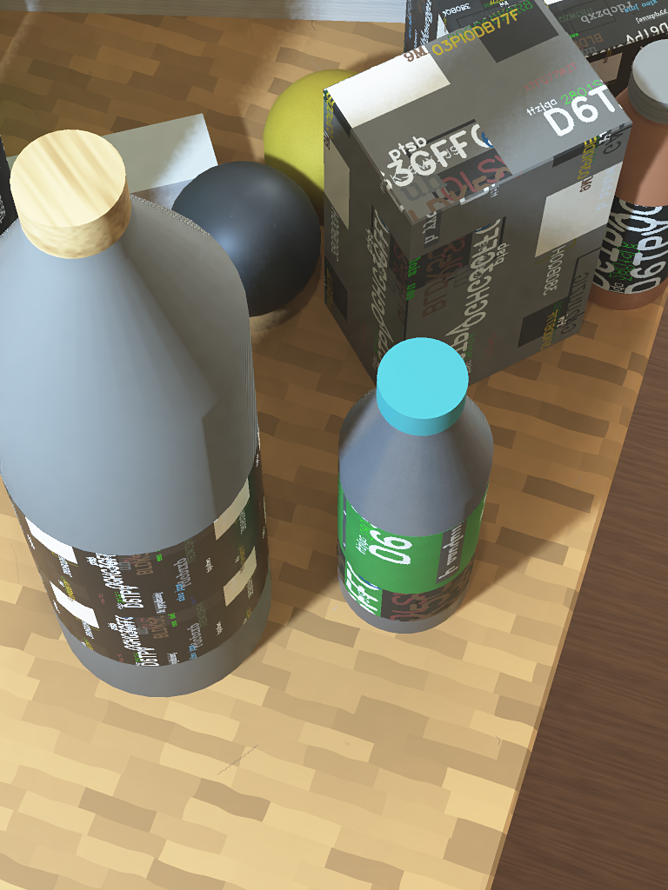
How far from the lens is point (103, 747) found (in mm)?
740

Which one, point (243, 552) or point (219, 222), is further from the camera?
point (219, 222)

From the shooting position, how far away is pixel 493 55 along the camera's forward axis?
0.69 metres

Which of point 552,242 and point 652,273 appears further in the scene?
point 652,273

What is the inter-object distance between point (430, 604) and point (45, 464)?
22.7 cm

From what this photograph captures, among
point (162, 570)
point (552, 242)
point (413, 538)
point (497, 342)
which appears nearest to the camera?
point (162, 570)

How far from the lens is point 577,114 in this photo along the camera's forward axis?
675 millimetres

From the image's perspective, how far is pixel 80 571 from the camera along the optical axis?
630 mm

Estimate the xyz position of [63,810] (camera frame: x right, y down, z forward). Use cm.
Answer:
(-10.6, 14.3, 73.0)

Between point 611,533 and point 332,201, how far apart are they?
100.6 cm

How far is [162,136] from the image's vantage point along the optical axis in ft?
2.72

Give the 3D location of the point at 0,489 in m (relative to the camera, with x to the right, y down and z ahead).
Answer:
(-0.141, 0.019, 0.787)

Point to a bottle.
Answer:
(411, 489)

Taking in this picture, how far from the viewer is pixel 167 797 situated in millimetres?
732

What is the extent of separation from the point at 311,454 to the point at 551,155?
0.19 m

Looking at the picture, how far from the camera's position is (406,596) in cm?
72.1

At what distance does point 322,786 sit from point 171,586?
137 mm

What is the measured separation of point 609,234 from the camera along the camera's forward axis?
2.538ft
